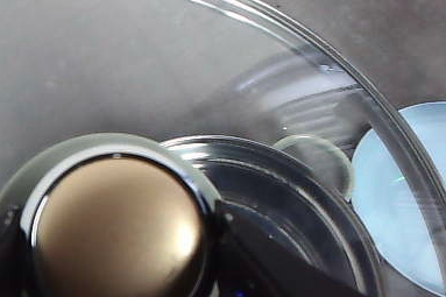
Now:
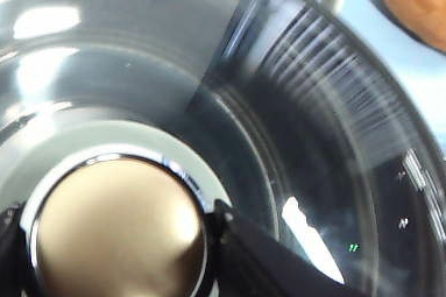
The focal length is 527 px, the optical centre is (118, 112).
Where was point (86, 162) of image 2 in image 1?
moved
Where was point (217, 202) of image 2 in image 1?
on the gripper
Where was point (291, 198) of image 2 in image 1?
hidden
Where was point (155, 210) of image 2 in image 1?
moved
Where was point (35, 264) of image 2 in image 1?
moved
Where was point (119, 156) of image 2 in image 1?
moved
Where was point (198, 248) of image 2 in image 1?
moved
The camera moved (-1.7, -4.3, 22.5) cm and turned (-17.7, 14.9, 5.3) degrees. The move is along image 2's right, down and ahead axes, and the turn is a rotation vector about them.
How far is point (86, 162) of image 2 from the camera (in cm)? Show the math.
Same point in image 1: it moved, so can't triangulate
Depth by eye ≈ 11.3 cm
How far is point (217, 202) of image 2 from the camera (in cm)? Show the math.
Same point in image 1: it moves with the camera, so can't triangulate
Depth by eye ≈ 12.6 cm
